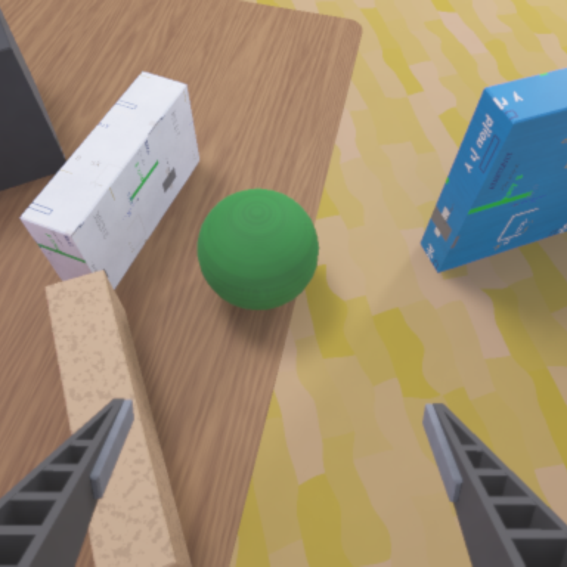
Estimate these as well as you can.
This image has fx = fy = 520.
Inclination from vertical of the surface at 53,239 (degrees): 0
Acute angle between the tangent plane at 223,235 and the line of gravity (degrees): 54
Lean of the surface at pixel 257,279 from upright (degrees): 29
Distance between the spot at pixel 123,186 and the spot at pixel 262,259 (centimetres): 9
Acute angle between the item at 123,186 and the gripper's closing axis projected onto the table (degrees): 69
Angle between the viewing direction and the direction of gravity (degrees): 31
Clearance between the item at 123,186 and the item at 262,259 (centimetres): 4
